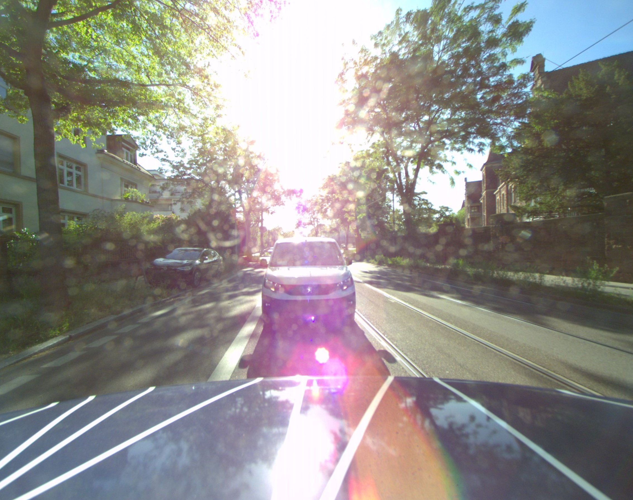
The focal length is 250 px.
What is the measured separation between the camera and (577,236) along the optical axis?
9.77 meters

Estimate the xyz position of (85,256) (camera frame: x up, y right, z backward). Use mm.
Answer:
(-242, -9141, -9653)

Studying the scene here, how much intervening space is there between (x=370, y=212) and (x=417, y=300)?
118ft

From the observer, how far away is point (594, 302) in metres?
6.47

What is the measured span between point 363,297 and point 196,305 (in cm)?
518

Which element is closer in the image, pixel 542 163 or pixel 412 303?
pixel 412 303

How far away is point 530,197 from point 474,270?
11313 mm

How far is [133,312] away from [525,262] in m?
15.1

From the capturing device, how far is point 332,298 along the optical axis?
420 centimetres

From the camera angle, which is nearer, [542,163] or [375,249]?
[542,163]

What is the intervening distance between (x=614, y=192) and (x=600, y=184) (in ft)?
5.91

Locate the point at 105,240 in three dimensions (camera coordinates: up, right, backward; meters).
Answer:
(0.43, -9.22, -10.70)

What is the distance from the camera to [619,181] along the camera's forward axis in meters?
13.8

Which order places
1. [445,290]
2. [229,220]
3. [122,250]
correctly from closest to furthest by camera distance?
[445,290] → [122,250] → [229,220]

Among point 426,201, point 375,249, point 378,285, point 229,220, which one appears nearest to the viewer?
point 378,285

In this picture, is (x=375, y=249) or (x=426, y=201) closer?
(x=375, y=249)

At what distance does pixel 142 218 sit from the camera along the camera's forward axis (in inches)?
715

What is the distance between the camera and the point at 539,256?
11.2 m

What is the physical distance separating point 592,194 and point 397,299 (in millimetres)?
15118

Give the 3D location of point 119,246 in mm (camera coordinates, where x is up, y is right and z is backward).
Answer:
(200, -10456, -13032)

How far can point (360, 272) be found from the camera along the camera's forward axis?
51.4 ft

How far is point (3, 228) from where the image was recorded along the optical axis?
1136 cm

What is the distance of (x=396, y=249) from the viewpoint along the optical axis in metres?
26.2
